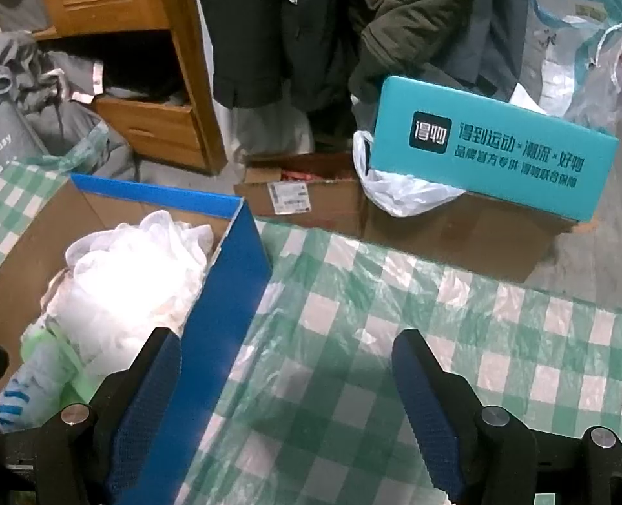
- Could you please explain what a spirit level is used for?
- A spirit level is used to check whether a surface is perfectly horizontal or vertical.
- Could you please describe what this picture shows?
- A two-fingered gripper is held over a table with a checkered plastic cover, beside an open box of crumpled plastic bags, with cartons, hanging clothes and wooden drawers in the background.
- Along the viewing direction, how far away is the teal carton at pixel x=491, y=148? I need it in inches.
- 18.6 inches
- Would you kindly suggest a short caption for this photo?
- Gripper above a cluttered checkered table
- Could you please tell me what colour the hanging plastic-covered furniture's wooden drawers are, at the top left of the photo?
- Orange-brown
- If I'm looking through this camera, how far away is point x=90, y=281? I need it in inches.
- 10.7 inches
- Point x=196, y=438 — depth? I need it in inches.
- 11.4 inches
